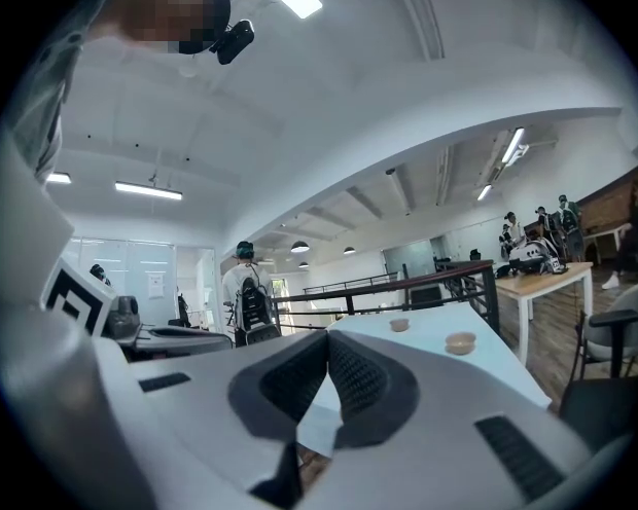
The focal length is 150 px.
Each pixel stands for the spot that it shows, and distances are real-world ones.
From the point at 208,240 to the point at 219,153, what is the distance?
6.909ft

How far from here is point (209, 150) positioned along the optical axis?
2.330m

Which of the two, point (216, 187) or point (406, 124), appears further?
point (216, 187)

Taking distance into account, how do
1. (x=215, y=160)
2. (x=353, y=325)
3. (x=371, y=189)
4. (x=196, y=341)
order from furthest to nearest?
(x=371, y=189), (x=215, y=160), (x=353, y=325), (x=196, y=341)

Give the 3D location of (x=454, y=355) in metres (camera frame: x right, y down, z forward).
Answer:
(0.471, 0.358, 0.380)

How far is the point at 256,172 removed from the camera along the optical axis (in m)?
2.878

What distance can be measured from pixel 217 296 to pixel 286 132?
13.033 ft

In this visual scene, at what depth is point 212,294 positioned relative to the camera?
3.699 m

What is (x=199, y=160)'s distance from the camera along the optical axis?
2457mm

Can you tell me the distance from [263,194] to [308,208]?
41.38 inches

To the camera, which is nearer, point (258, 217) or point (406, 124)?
point (406, 124)

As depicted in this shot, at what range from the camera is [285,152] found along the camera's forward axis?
2.320m

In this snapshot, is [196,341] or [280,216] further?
[280,216]

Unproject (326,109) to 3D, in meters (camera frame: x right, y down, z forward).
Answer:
(0.082, -2.143, 1.803)

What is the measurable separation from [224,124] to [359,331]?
3.386 meters

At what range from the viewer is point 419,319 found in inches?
33.19

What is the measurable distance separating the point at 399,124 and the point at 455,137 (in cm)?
56.2

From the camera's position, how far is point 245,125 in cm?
206.9

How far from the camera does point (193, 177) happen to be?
9.059 ft

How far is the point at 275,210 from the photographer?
229.7cm

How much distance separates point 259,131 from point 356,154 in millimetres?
1941

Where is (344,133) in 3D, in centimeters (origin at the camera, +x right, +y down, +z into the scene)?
(29.0, -149.9, 161.5)

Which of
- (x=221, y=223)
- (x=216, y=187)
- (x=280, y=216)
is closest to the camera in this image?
(x=280, y=216)
